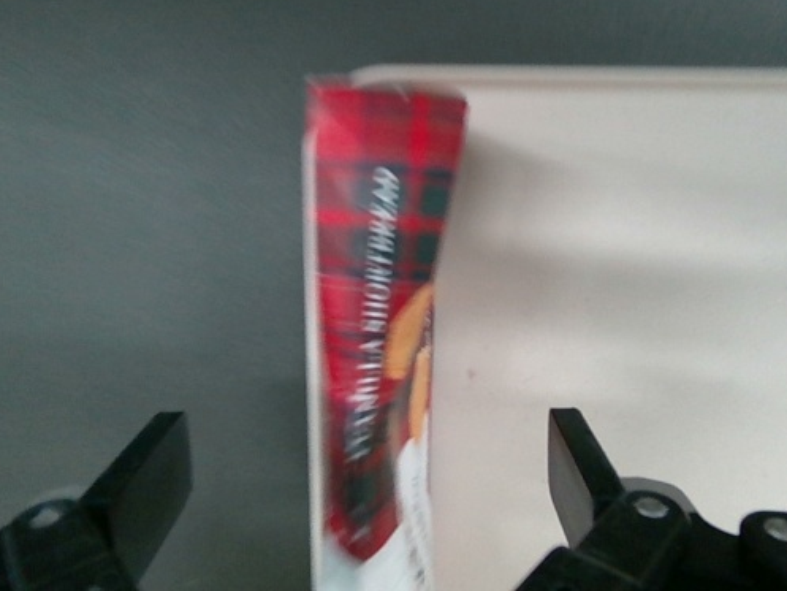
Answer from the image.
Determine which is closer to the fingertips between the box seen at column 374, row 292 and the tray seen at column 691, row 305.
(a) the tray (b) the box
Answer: b
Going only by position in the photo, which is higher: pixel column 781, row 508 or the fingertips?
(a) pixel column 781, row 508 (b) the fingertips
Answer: b
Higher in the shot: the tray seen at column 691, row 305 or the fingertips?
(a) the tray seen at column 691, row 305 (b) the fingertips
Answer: a
